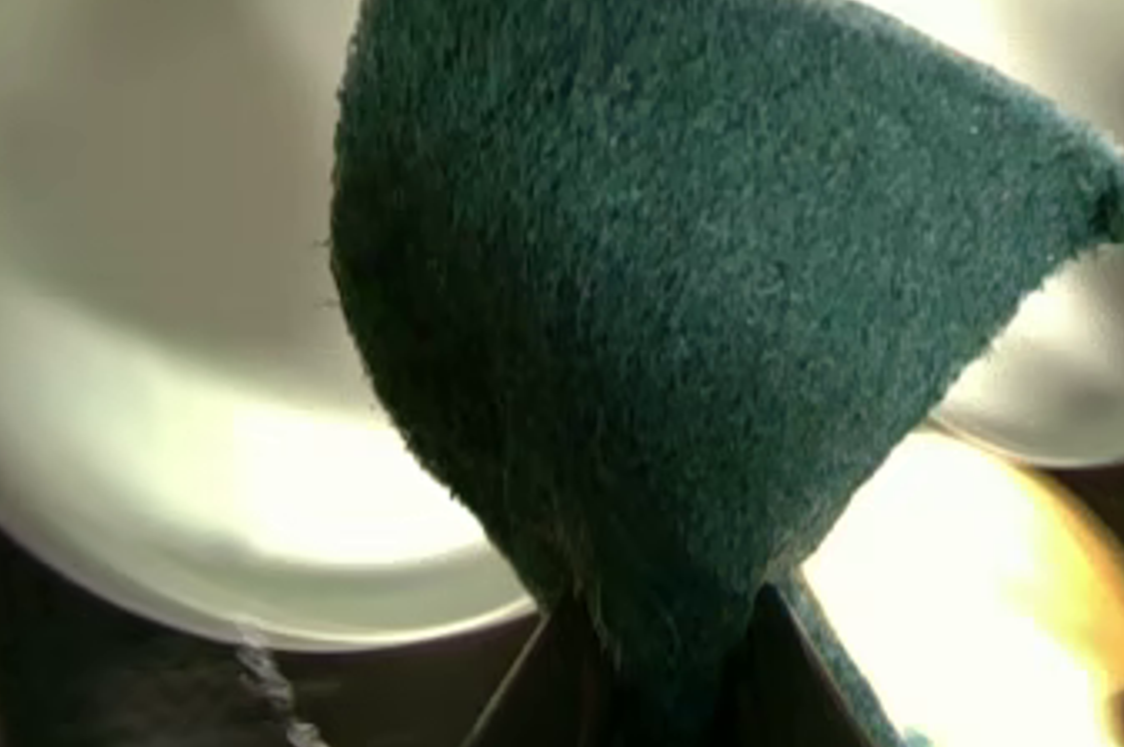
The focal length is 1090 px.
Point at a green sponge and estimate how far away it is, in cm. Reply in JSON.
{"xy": [708, 208], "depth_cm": 8.3}
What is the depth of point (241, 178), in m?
0.235
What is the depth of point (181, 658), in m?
0.215
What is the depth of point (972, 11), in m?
0.343
